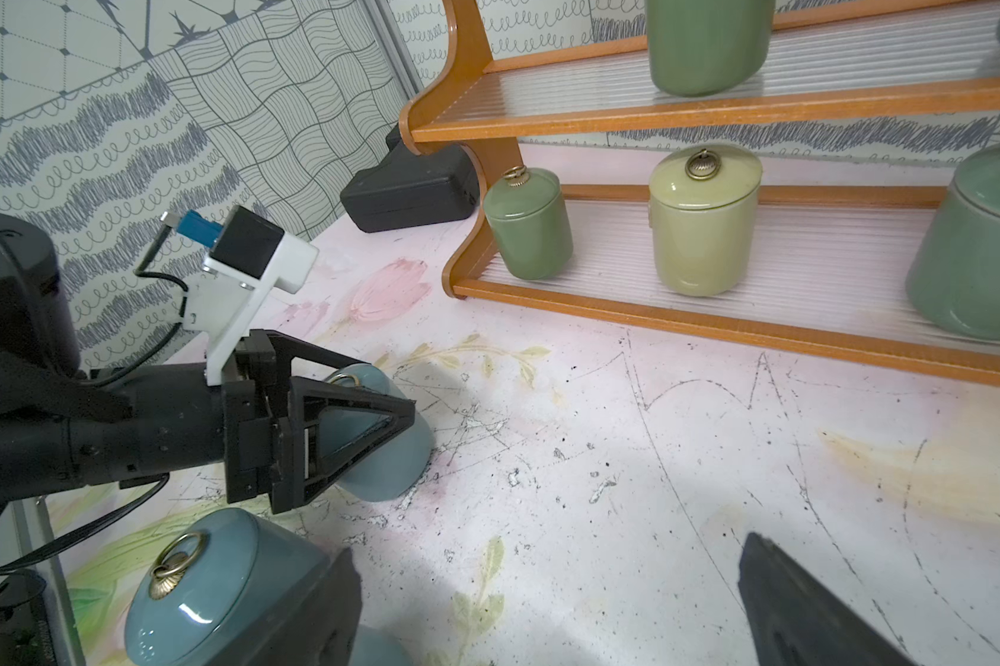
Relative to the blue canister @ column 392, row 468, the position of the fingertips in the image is lower.
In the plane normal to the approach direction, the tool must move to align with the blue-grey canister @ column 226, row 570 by 7.0 in to the left and 4.6 in down.
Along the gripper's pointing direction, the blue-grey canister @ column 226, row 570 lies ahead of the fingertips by 3.1 in.
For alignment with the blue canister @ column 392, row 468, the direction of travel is left.
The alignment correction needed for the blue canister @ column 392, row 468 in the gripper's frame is 4.5 in to the left and 4.8 in down.
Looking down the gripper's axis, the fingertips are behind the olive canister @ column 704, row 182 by 9.3 in.
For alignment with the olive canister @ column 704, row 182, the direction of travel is right.
